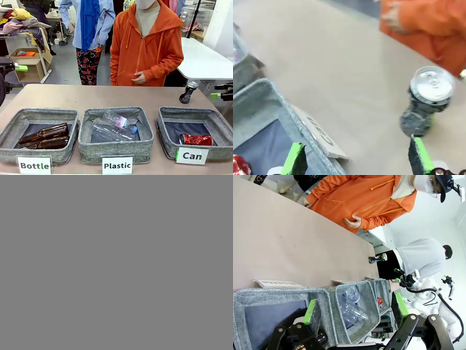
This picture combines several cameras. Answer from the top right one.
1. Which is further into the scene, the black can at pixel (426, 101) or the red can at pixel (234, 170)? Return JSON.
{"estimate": "red can"}
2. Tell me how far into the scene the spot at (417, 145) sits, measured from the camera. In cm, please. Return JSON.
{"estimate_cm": 12.3}
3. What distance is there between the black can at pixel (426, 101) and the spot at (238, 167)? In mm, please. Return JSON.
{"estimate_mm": 312}
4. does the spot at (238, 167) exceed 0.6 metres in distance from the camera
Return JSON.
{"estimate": false}
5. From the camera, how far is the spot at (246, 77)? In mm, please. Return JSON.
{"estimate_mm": 381}
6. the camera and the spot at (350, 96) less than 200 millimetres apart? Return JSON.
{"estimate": false}
